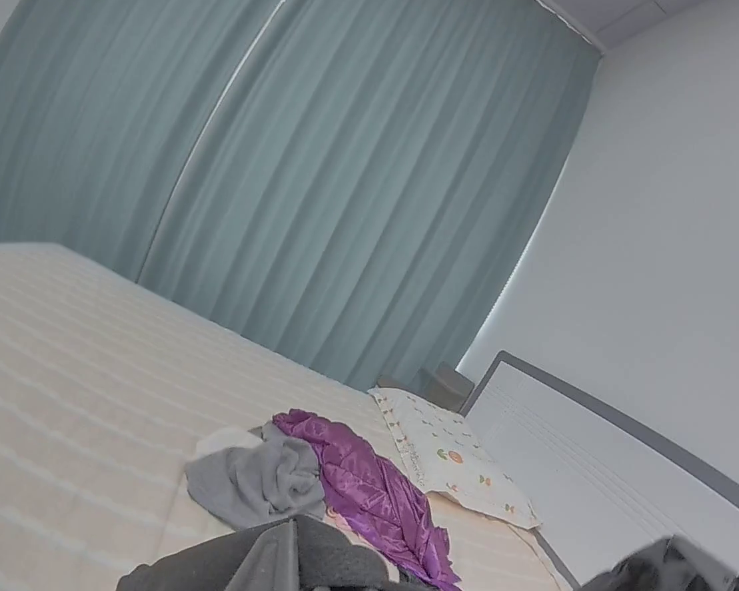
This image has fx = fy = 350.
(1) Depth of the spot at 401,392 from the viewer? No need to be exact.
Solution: 135 cm
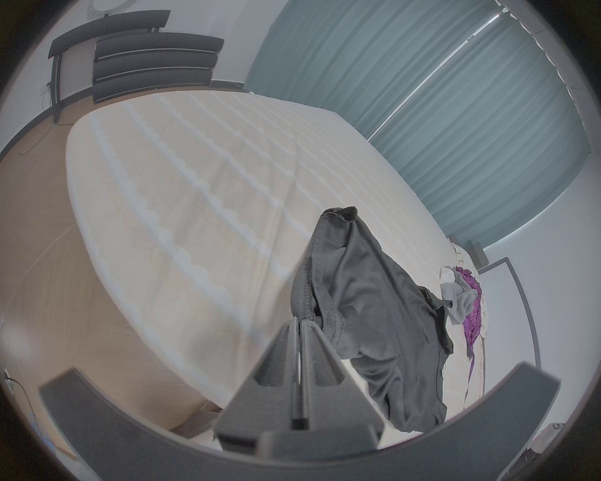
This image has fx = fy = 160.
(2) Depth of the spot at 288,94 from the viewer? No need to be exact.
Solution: 135 cm
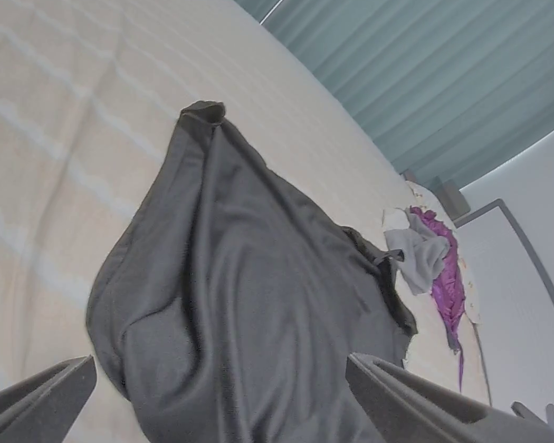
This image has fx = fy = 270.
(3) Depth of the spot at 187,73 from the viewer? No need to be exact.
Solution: 37 cm
